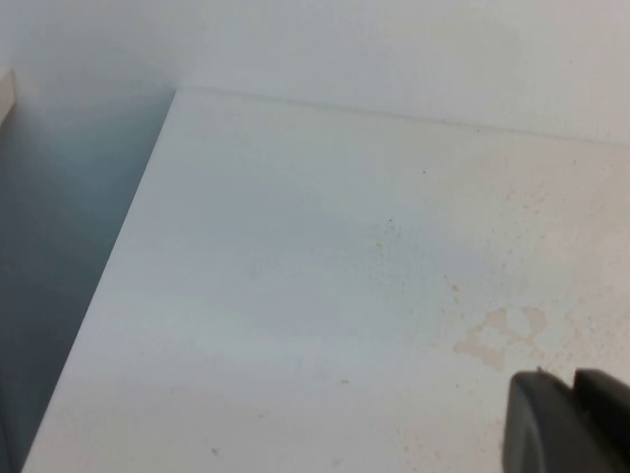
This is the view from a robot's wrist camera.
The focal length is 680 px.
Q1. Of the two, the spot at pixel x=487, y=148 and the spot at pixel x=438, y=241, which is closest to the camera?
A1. The spot at pixel x=438, y=241, by the look of it.

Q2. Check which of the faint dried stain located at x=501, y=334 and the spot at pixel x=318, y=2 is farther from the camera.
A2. The spot at pixel x=318, y=2 is more distant.

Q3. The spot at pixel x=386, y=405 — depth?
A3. The spot at pixel x=386, y=405 sits about 37.7 cm away.

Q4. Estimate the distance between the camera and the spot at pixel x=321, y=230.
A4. It's about 48.3 cm away.

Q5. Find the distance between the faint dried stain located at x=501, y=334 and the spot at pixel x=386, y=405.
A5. Just about 9.9 cm.

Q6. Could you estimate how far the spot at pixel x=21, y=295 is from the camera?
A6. I'd estimate 75.4 cm.

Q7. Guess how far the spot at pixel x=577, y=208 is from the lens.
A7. Approximately 54.6 cm.

